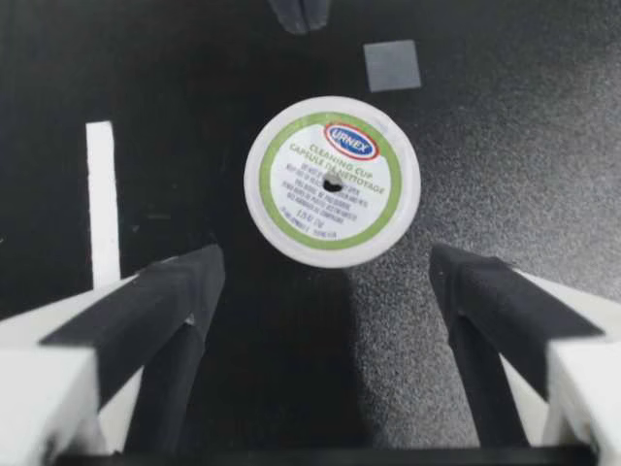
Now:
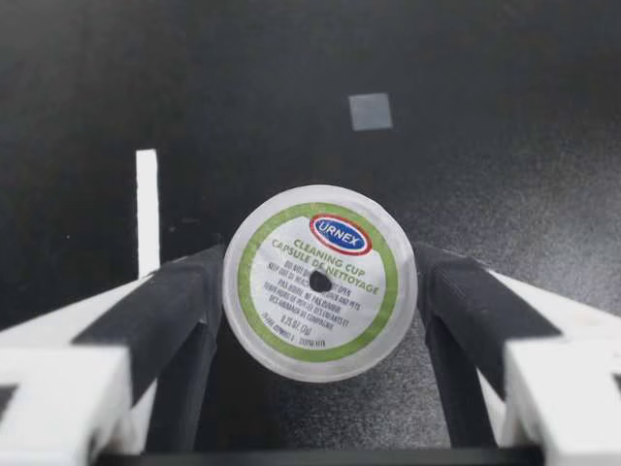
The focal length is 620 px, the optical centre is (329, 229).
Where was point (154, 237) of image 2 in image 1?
[113, 239]
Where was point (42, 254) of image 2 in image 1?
out of view
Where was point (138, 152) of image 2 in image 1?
[88, 126]
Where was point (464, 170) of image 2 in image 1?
[515, 145]
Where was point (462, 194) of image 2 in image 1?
[512, 178]
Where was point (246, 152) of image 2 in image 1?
[230, 124]
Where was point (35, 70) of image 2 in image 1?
out of view
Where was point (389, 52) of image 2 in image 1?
out of view
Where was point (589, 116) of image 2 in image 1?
out of view
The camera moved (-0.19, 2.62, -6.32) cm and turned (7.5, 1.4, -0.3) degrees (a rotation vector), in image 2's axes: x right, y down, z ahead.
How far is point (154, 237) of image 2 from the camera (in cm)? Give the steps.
Same point in image 1: (113, 239)
Lens distortion: small
With the camera's turn undone = (113, 239) rotated by (-7.5, -1.4, 0.3) degrees = (93, 320)
Shift in y = 320 - 237 = 83 px
Pixels from centre = 320 - 229 = 91 px
Depth = (focal length * move down - pixels from centre * move ahead) / shift = (620 * 2.62 - 91 * (-6.32)) / 83 = (1624.4 - (-575.12)) / 83 = 2199.52 / 83 = 26.5 cm
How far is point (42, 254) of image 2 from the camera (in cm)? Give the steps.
Same point in image 1: out of view, so can't triangulate
Depth: about 26.1 cm
